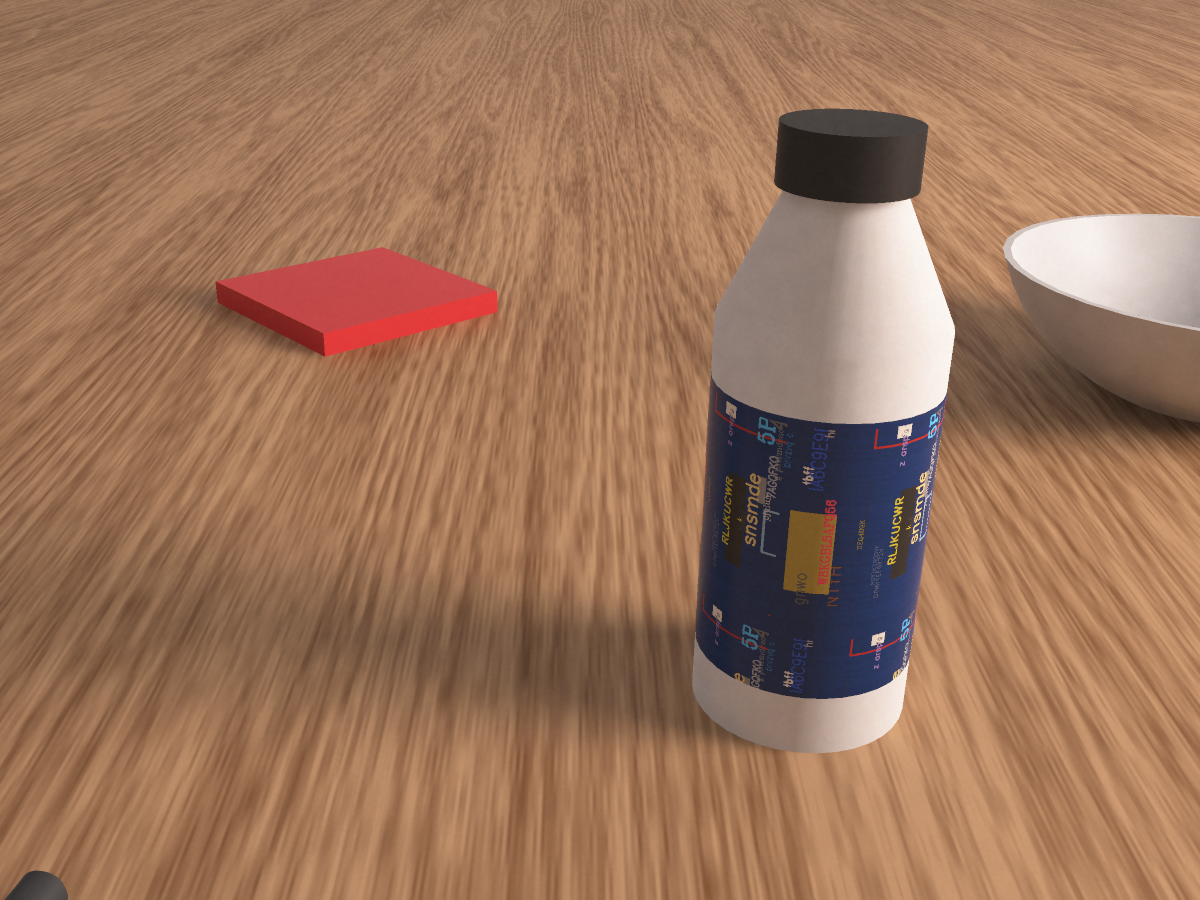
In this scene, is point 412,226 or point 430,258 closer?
point 430,258

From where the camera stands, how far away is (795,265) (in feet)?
0.878

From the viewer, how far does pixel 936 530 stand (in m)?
0.405

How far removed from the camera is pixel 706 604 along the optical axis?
1.010 ft

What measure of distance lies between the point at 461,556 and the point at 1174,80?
109.1 centimetres

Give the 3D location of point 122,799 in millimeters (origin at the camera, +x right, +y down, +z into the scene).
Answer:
(-102, 75, 284)

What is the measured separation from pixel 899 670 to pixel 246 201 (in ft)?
1.815

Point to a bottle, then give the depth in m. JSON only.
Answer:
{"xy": [822, 443], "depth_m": 0.272}

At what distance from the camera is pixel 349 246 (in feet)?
2.205

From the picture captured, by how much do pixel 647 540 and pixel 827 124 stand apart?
0.528ft

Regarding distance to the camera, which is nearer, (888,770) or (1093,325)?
(888,770)

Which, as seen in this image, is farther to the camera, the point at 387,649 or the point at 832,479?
the point at 387,649

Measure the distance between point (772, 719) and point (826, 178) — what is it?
0.122m

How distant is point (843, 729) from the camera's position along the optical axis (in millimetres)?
302

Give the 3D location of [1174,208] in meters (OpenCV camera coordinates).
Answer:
(0.339, -0.142, 0.783)

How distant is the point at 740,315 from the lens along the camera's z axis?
10.87 inches

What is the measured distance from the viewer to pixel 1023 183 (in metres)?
0.834

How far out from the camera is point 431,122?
97.2 cm
